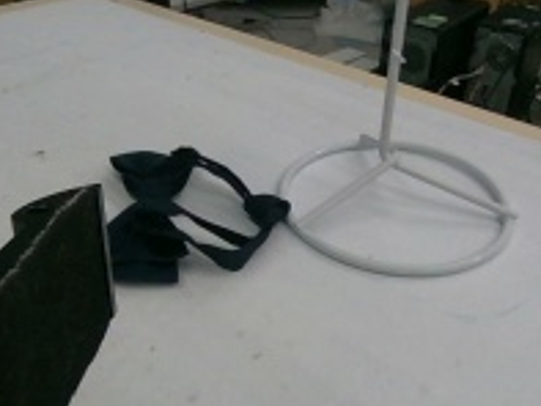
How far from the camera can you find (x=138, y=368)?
0.817ft

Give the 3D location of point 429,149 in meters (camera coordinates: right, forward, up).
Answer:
(0.107, 0.397, 0.036)

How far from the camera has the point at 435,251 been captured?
0.315 meters

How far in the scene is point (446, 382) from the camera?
24.4 centimetres

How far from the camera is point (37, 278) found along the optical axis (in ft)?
0.251

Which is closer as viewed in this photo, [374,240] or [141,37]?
[374,240]

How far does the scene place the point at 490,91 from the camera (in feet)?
5.768

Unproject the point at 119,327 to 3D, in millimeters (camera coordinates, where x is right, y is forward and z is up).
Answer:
(-67, 268, -55)

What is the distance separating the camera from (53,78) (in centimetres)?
49.8

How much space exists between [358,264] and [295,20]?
2552 millimetres

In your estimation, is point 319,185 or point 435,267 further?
point 319,185

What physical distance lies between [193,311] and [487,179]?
202mm

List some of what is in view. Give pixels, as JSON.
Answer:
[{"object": "white wire stand", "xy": [396, 193]}]

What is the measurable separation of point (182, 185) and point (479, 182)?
18.4cm

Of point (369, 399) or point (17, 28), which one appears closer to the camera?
point (369, 399)

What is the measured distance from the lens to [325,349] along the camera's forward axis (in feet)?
0.848

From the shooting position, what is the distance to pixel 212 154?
396 millimetres

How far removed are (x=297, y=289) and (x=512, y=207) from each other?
0.142 metres
